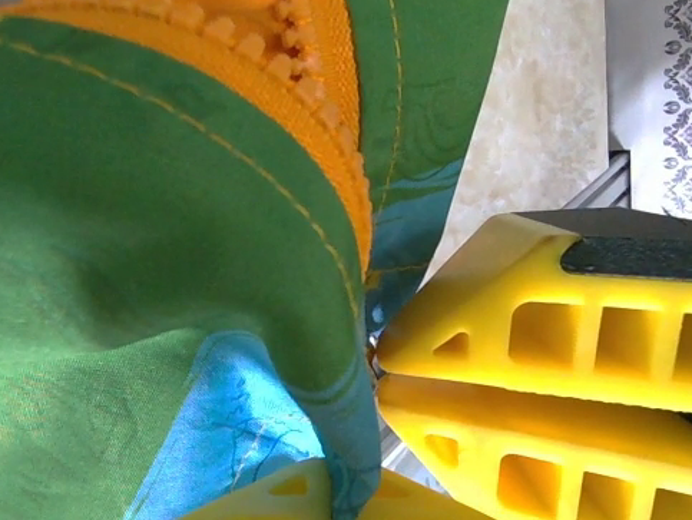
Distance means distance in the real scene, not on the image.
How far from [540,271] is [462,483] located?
41mm

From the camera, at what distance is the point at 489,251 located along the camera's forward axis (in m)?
0.10

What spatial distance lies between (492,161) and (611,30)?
0.987 feet

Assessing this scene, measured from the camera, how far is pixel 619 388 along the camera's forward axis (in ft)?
0.28

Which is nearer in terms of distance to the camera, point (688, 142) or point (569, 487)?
point (569, 487)

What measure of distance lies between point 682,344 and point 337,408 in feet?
0.17

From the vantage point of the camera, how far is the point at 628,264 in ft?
0.27

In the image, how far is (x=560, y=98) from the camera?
0.49m

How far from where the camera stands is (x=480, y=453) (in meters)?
0.10

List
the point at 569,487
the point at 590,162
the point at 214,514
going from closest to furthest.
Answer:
the point at 214,514
the point at 569,487
the point at 590,162

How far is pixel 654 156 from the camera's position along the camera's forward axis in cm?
62.7

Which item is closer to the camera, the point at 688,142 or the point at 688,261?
the point at 688,261

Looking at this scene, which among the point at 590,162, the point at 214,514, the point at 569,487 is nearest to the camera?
the point at 214,514

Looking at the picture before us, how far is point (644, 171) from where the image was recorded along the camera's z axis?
2.099 feet

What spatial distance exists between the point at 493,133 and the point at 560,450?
34.7 centimetres

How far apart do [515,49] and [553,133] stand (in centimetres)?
9.7

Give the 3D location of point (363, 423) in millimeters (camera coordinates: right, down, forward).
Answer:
(2, 23, 77)

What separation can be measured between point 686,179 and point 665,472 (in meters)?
0.63

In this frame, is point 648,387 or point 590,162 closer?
point 648,387

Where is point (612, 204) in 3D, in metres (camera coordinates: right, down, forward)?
(0.291, -0.061, 0.622)

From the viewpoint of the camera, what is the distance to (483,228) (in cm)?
11.0

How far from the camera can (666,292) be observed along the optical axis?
0.265 ft

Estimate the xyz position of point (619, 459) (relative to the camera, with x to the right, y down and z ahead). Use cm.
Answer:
(4.3, 3.2, 8.8)
